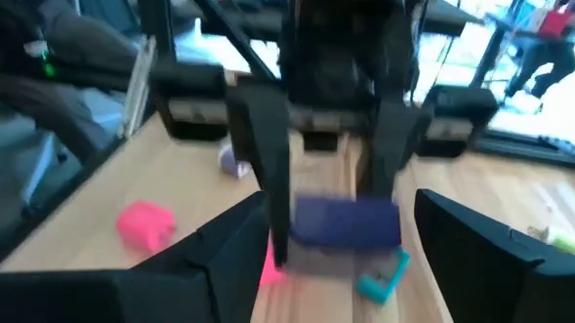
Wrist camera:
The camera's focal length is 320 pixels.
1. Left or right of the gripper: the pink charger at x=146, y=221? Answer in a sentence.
With respect to the fingers, the pink charger at x=146, y=221 is located on the left.
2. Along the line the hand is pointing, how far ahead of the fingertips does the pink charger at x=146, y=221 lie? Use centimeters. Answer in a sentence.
Measured along the approach axis, the fingertips are short of the pink charger at x=146, y=221 by 15.7 cm.
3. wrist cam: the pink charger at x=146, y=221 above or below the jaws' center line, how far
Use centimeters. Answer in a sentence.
The gripper's vertical error to the pink charger at x=146, y=221, expressed in its own frame, is 11.5 cm down.
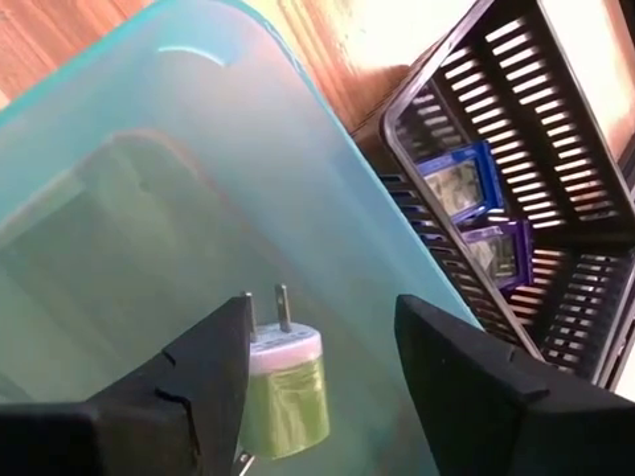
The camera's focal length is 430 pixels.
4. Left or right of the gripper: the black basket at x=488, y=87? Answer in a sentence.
With respect to the fingers, the black basket at x=488, y=87 is located on the right.
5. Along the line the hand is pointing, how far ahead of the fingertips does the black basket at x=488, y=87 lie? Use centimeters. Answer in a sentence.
Measured along the approach axis, the fingertips are short of the black basket at x=488, y=87 by 12.0 cm.
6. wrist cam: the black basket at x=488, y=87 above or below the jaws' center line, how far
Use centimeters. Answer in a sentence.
The gripper's vertical error to the black basket at x=488, y=87, expressed in its own frame, is 5.1 cm up.
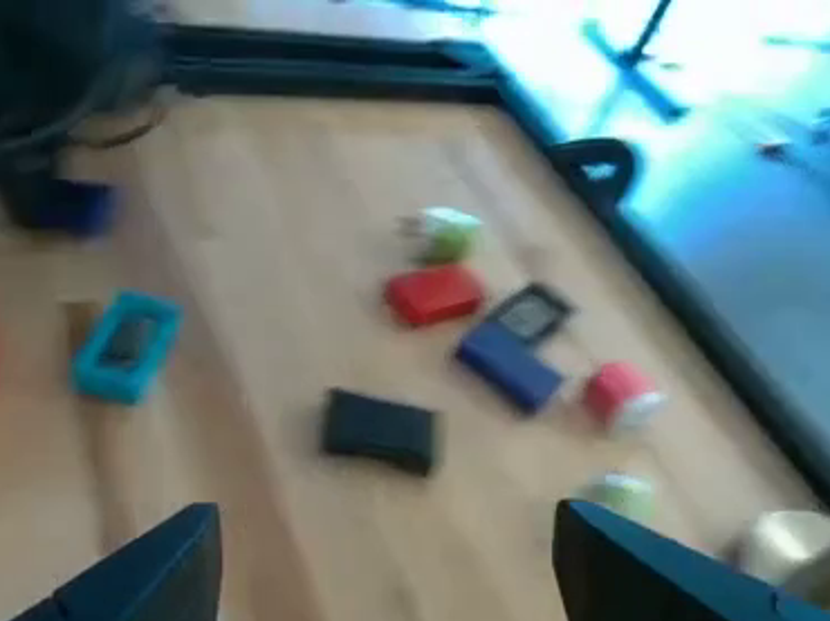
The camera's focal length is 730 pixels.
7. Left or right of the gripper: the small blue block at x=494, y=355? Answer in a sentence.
With respect to the fingers, the small blue block at x=494, y=355 is located on the right.
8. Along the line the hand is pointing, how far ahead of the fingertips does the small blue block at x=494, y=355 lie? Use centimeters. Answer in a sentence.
Measured along the approach axis, the fingertips are short of the small blue block at x=494, y=355 by 31.7 cm.
